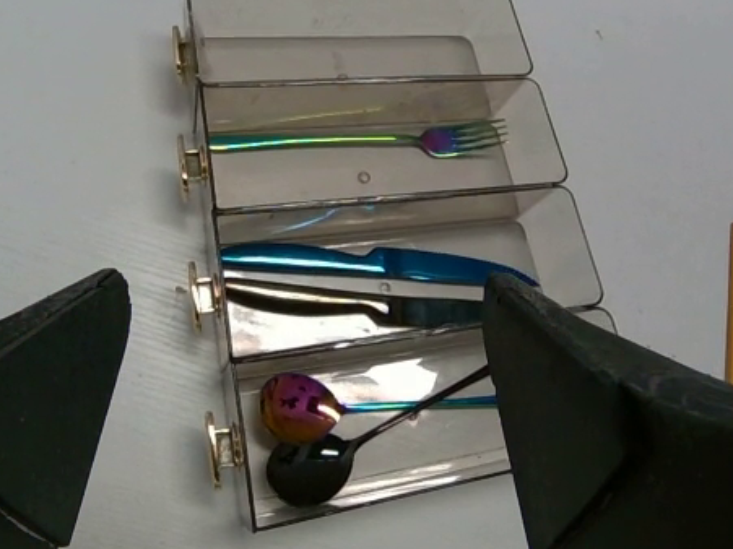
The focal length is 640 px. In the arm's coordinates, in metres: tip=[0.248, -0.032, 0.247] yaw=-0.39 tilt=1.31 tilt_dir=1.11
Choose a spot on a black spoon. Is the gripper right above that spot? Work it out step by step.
Black spoon: at (307, 475)
Going straight down, the gripper lands at: (211, 409)
Error right in the image ≈ 0.051 m
Error up in the image ≈ -0.035 m
Image right, in the arm's axes = (cos(yaw), sin(yaw)) = (cos(-0.39), sin(-0.39)) = (0.925, -0.380)
Image up, in the arm's axes = (-sin(yaw), cos(yaw)) = (0.380, 0.925)
Move = error right × image right + error up × image up = 0.051 × (0.925, -0.380) + (-0.035) × (0.380, 0.925) = (0.034, -0.052) m
Goal = tip + move = (0.248, -0.032) + (0.034, -0.052) = (0.282, -0.084) m
Length of the move = √(0.034² + (-0.052)²) = 0.062 m
Lined up (within 0.02 m)? 0.062 ≥ 0.02, so no
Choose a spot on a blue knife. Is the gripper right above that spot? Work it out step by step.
Blue knife: at (267, 257)
Going straight down, the gripper lands at: (211, 409)
Error right in the image ≈ 0.026 m
Error up in the image ≈ 0.091 m
Image right, in the arm's axes = (cos(yaw), sin(yaw)) = (cos(-0.39), sin(-0.39)) = (0.925, -0.380)
Image up, in the arm's axes = (-sin(yaw), cos(yaw)) = (0.380, 0.925)
Move = error right × image right + error up × image up = 0.026 × (0.925, -0.380) + 0.091 × (0.380, 0.925) = (0.059, 0.074) m
Goal = tip + move = (0.248, -0.032) + (0.059, 0.074) = (0.307, 0.042) m
Length of the move = √(0.059² + 0.074²) = 0.095 m
Lined up (within 0.02 m)? 0.095 ≥ 0.02, so no
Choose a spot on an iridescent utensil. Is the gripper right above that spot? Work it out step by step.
Iridescent utensil: at (299, 410)
Going straight down, the gripper lands at: (211, 409)
Error right in the image ≈ 0.045 m
Error up in the image ≈ -0.002 m
Image right, in the arm's axes = (cos(yaw), sin(yaw)) = (cos(-0.39), sin(-0.39)) = (0.925, -0.380)
Image up, in the arm's axes = (-sin(yaw), cos(yaw)) = (0.380, 0.925)
Move = error right × image right + error up × image up = 0.045 × (0.925, -0.380) + (-0.002) × (0.380, 0.925) = (0.041, -0.019) m
Goal = tip + move = (0.248, -0.032) + (0.041, -0.019) = (0.289, -0.051) m
Length of the move = √(0.041² + (-0.019)²) = 0.045 m
Lined up (within 0.02 m)? 0.045 ≥ 0.02, so no
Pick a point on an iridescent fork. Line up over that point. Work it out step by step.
Iridescent fork: at (459, 138)
Going straight down, the gripper lands at: (211, 409)
Error right in the image ≈ 0.163 m
Error up in the image ≈ 0.195 m
Image right, in the arm's axes = (cos(yaw), sin(yaw)) = (cos(-0.39), sin(-0.39)) = (0.925, -0.380)
Image up, in the arm's axes = (-sin(yaw), cos(yaw)) = (0.380, 0.925)
Move = error right × image right + error up × image up = 0.163 × (0.925, -0.380) + 0.195 × (0.380, 0.925) = (0.225, 0.118) m
Goal = tip + move = (0.248, -0.032) + (0.225, 0.118) = (0.473, 0.086) m
Length of the move = √(0.225² + 0.118²) = 0.254 m
Lined up before the move (within 0.02 m)? 0.254 ≥ 0.02, so no
